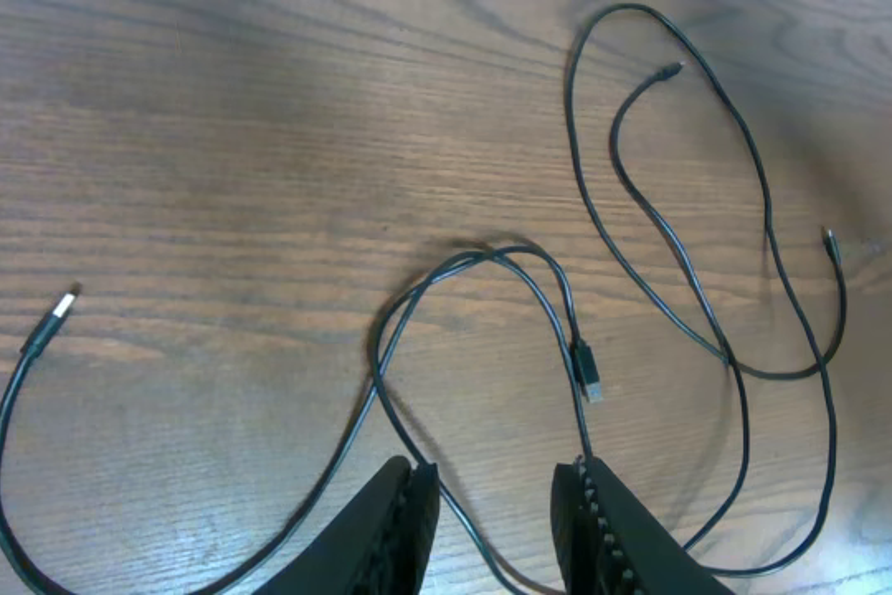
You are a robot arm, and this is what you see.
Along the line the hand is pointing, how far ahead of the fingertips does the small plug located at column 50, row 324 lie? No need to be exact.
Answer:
7 inches
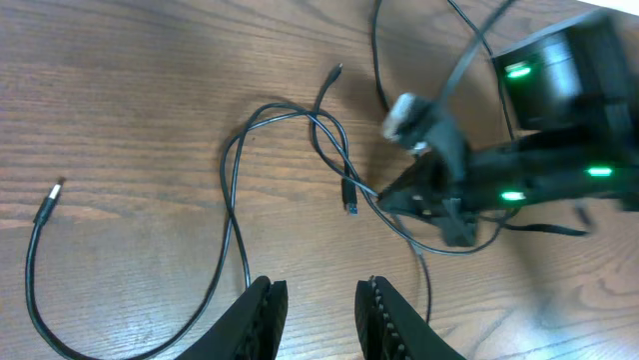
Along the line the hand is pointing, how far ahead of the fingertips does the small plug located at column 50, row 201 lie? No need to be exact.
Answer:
7 inches
